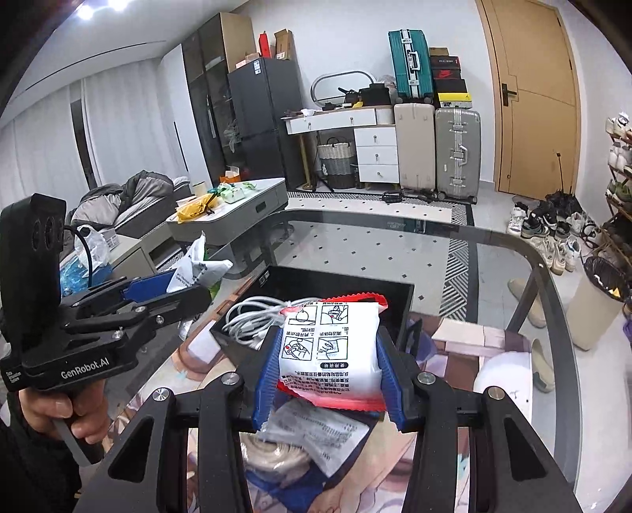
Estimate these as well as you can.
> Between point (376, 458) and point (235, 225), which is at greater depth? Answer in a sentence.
Measured from the camera, the farther of point (376, 458) and point (235, 225) is point (235, 225).
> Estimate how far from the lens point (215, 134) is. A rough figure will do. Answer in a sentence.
Looking through the camera, point (215, 134) is about 8 ft away.
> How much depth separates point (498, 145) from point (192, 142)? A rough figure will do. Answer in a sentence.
The camera's distance to point (192, 142) is greater than its distance to point (498, 145) by 3 ft.
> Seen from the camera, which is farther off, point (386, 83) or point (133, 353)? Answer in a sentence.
Of point (386, 83) and point (133, 353), the one farther from the camera is point (386, 83).
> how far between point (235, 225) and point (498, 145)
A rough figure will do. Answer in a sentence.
The segment joining point (235, 225) and point (498, 145) has a length of 7 ft.
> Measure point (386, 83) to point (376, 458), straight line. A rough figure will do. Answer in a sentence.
A string stretched from point (386, 83) to point (376, 458) would measure 7 ft.
